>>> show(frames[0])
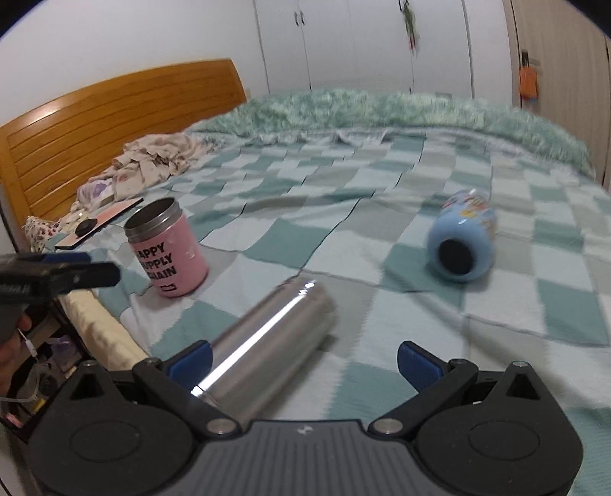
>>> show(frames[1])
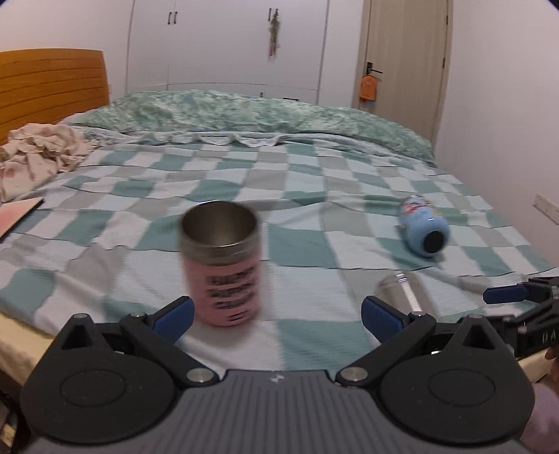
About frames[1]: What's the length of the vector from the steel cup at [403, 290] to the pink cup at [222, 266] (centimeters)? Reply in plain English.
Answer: About 19.8 centimeters, straight-line.
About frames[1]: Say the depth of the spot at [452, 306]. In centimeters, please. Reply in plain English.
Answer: The spot at [452, 306] sits about 30.4 centimeters away.
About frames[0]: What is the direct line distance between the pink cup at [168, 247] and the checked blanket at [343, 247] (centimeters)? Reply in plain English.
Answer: I get 22.6 centimeters.
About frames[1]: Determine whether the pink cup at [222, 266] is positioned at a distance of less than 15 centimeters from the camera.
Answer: no
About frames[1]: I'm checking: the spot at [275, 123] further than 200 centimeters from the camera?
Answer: no
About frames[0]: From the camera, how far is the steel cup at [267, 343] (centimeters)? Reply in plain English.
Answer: The depth is 20.8 centimeters.
